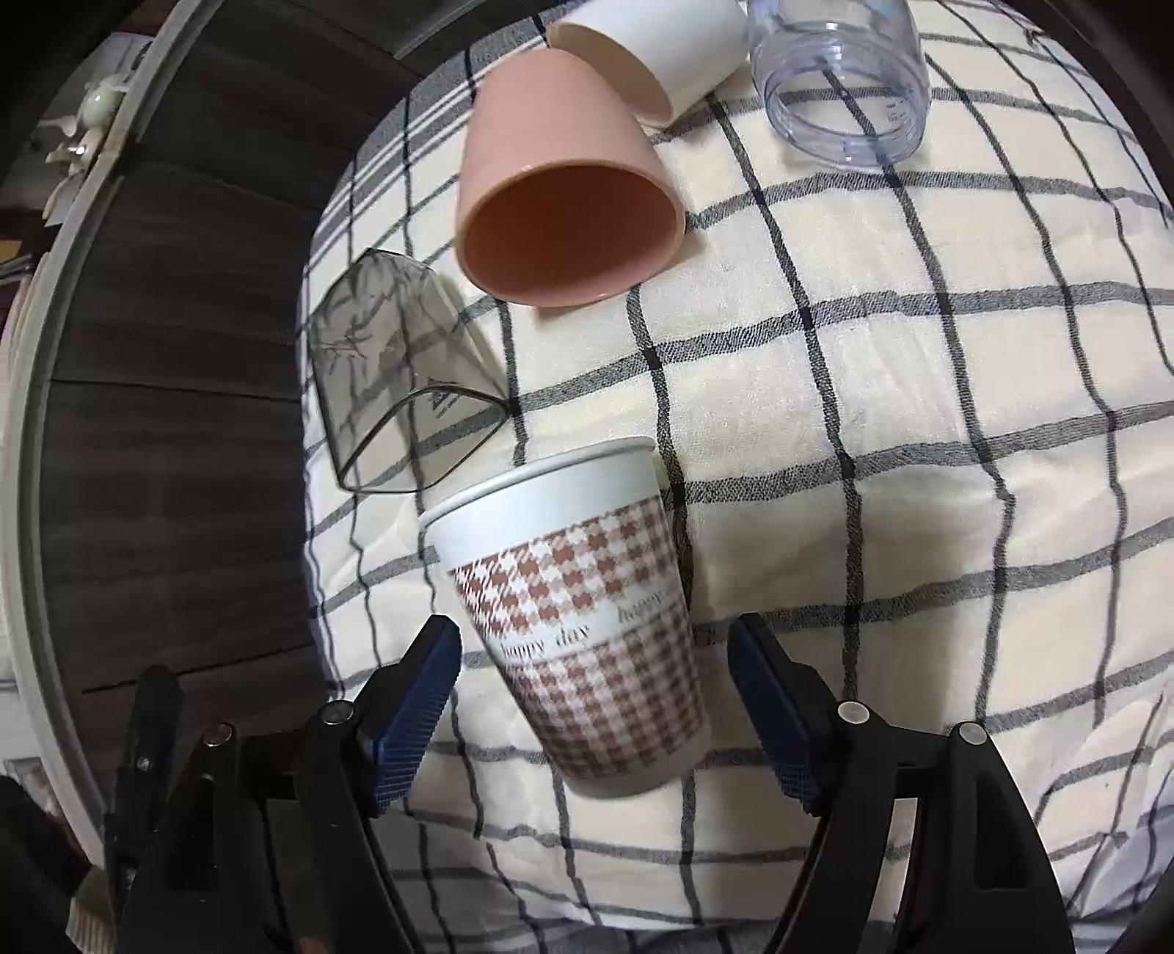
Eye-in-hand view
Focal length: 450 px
| the small white cup at [556, 555] width estimate | 0.054 meters |
